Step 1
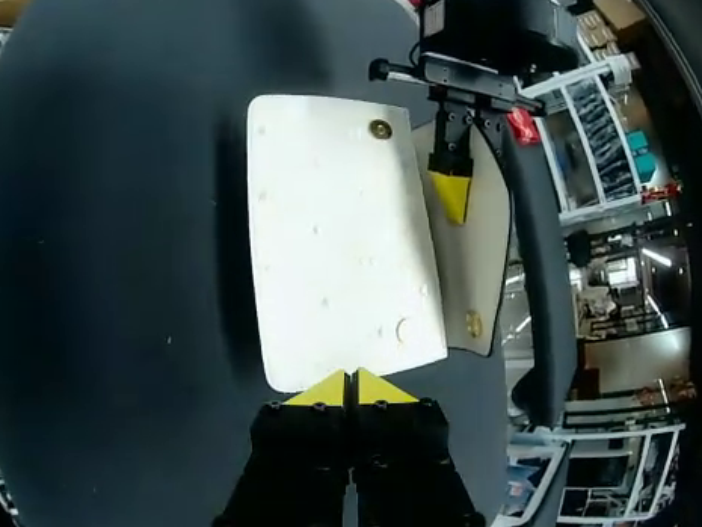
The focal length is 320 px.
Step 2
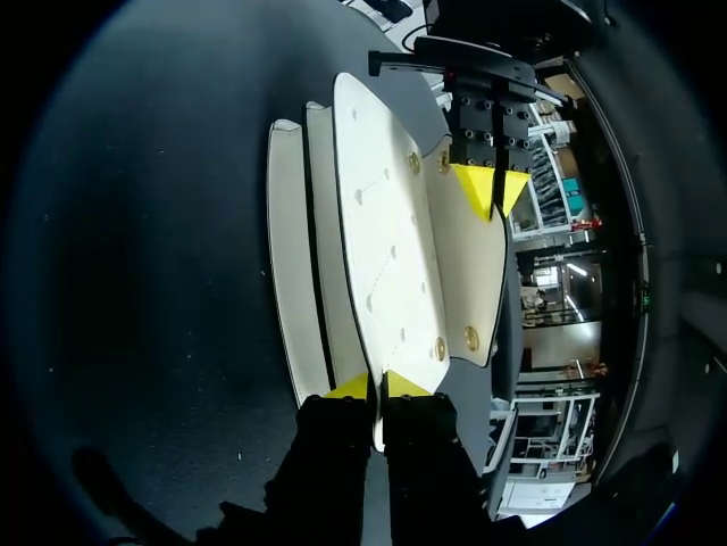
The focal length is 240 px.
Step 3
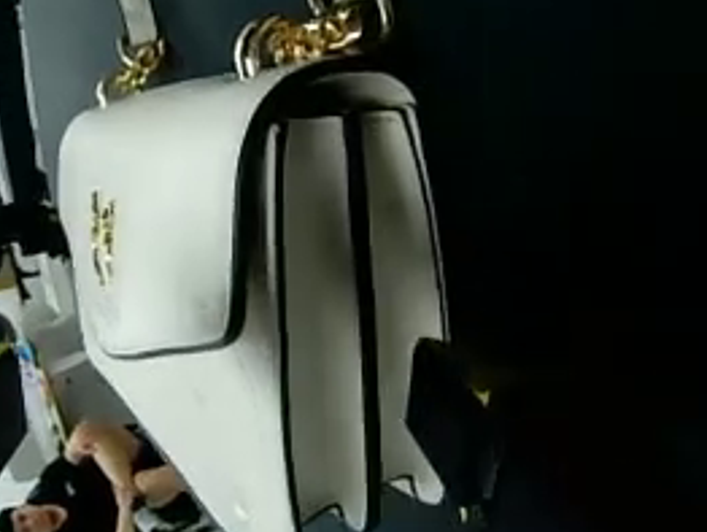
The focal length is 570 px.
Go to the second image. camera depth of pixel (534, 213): 2.167 m
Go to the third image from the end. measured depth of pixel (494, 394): 0.500 m
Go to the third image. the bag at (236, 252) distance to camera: 0.109 m
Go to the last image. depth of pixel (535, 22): 0.105 m
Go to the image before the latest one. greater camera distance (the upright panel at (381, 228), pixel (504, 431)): pixel (504, 431)
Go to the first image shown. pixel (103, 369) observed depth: 0.145 m
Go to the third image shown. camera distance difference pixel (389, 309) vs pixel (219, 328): 0.023 m
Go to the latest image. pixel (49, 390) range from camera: 2.587 m
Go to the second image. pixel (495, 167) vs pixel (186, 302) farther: pixel (495, 167)
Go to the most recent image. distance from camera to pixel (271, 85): 0.106 m
